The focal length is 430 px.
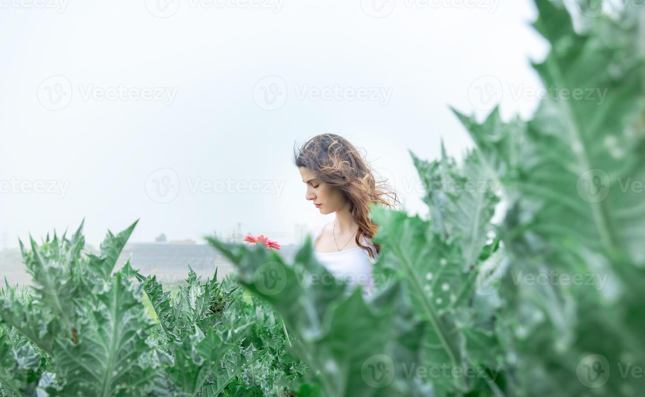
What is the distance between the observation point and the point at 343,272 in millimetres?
1987

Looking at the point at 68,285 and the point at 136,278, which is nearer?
the point at 68,285

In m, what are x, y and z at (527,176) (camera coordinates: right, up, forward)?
(0.15, 0.02, 0.31)

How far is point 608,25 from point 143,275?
0.94 meters

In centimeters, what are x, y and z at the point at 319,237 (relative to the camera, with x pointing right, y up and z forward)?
(-2, -26, 287)

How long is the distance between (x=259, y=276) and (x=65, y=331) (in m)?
0.38

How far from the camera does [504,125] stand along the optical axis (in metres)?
0.47

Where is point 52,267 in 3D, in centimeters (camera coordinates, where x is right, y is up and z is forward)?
(-35, -9, 56)

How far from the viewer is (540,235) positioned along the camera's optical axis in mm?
317

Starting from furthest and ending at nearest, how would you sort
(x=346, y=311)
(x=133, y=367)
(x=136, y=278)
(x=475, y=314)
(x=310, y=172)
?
(x=310, y=172) > (x=136, y=278) > (x=133, y=367) > (x=475, y=314) > (x=346, y=311)

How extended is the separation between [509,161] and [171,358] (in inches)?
22.3

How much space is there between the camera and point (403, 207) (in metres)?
0.55

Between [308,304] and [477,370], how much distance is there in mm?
200

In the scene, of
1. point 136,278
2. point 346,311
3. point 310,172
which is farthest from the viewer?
point 310,172

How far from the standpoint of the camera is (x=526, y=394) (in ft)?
1.04

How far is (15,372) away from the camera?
559 millimetres

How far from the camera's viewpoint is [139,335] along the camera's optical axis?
54cm

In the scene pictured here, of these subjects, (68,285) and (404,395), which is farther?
(68,285)

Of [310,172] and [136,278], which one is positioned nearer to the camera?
[136,278]

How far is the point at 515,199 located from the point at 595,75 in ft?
0.33

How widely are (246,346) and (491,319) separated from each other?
3.90 feet

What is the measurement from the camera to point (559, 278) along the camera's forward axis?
1.03 feet

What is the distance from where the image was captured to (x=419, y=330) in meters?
0.38
